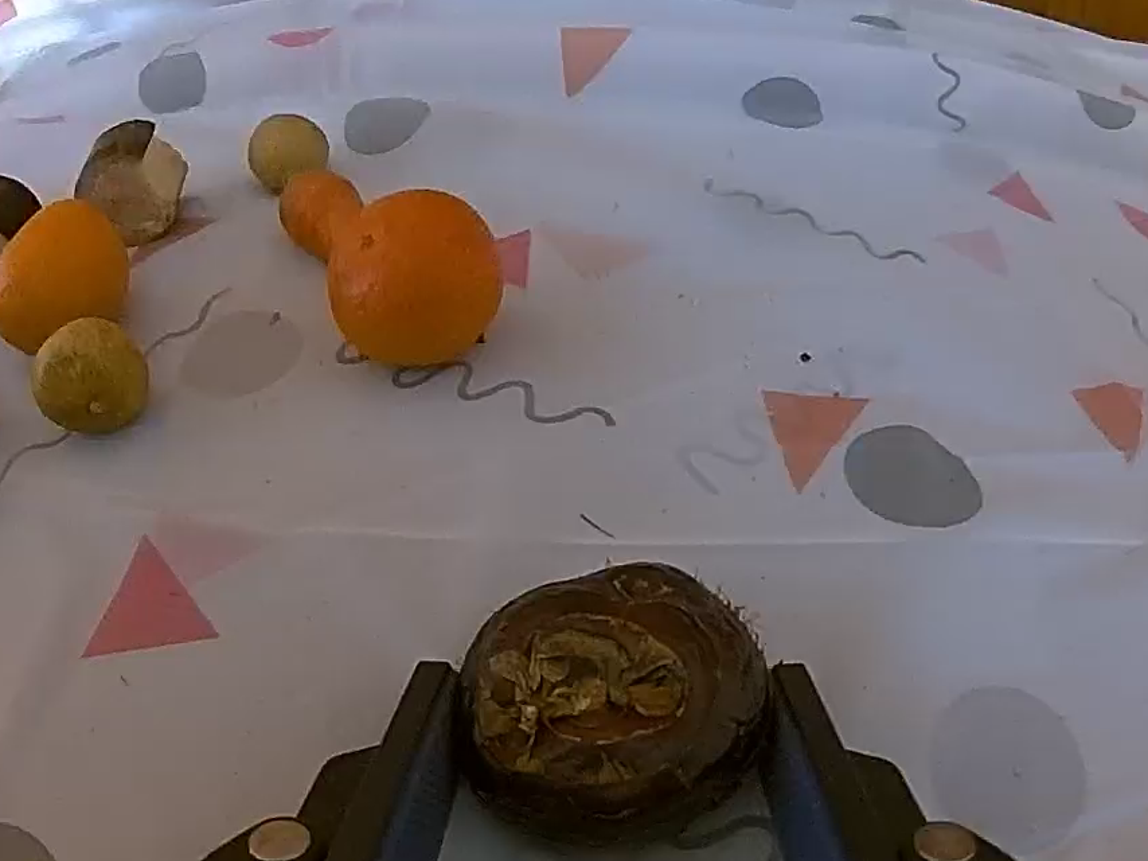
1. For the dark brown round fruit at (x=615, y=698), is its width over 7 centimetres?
No.
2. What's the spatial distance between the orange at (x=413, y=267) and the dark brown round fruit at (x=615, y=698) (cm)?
10 centimetres.
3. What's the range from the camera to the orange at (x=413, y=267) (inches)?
6 inches.
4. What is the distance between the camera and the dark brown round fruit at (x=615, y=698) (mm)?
100 millimetres.
